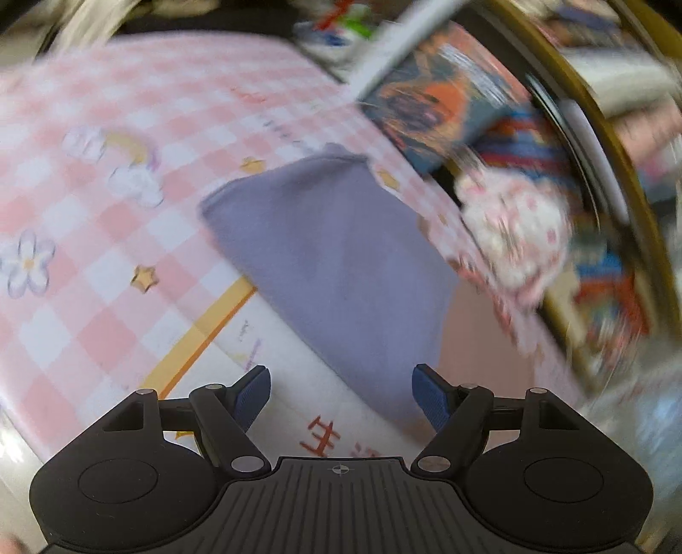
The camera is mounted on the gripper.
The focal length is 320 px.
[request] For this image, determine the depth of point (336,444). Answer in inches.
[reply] Approximately 7.2 in
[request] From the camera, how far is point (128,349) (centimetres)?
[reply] Approximately 13.4 cm
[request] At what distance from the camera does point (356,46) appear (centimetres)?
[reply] Approximately 47.0 cm
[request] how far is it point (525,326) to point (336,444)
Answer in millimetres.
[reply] Approximately 443 mm
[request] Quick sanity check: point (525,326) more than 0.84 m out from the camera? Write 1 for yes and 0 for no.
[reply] 0
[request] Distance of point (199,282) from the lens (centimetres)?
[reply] Approximately 17.7 cm
